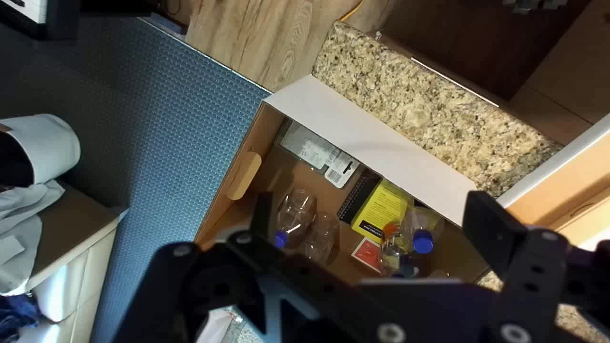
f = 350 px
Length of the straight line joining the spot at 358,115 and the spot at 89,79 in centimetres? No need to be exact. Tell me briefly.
About 180 centimeters apart.
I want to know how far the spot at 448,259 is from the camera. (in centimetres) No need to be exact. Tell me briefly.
Roughly 54 centimeters.
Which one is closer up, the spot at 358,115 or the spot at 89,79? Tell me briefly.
Closer: the spot at 358,115
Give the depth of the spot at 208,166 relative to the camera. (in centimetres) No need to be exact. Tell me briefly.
191 centimeters, roughly.
